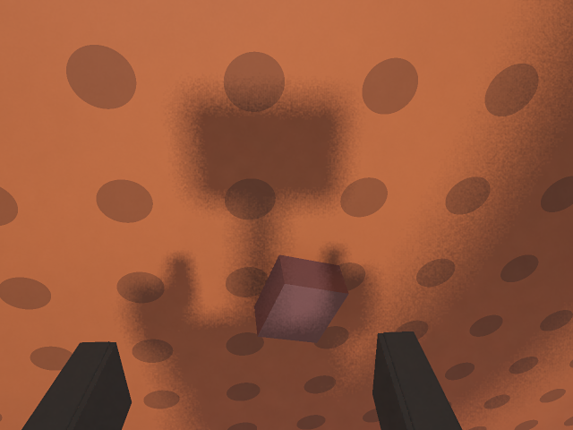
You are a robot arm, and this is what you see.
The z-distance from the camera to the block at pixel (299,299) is nine inches.
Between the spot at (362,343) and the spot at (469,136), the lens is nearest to the spot at (469,136).
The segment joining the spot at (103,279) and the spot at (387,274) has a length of six inches.
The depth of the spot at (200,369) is eleven inches.
